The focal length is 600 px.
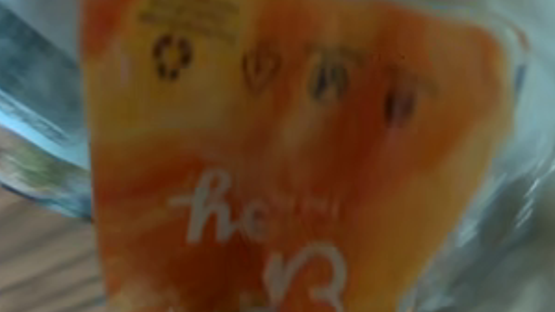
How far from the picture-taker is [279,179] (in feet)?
0.30

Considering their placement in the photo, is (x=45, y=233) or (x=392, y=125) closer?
(x=392, y=125)

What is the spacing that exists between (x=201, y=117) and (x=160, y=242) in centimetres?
2.2

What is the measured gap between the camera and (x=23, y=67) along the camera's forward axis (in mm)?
92

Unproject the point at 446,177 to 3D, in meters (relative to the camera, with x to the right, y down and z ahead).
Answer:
(0.027, 0.003, 0.095)

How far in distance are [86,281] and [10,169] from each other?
0.172 ft

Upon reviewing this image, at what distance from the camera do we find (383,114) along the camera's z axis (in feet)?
0.30

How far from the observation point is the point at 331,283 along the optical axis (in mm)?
83

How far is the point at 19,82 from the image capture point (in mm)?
93

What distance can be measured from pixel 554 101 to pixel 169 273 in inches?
3.38

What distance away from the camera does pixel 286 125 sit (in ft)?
0.30

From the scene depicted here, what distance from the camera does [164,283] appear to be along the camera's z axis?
0.334 ft

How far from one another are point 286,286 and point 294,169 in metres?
0.02

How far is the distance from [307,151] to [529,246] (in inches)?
3.11

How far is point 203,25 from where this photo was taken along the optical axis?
0.293 feet

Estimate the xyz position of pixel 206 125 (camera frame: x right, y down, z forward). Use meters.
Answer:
(-0.010, -0.005, 0.094)

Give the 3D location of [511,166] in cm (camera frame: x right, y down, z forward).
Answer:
(5.2, 0.2, 13.0)

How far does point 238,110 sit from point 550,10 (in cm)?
6.7

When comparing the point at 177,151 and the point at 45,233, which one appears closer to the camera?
the point at 177,151

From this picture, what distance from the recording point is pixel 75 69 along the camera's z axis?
0.09m
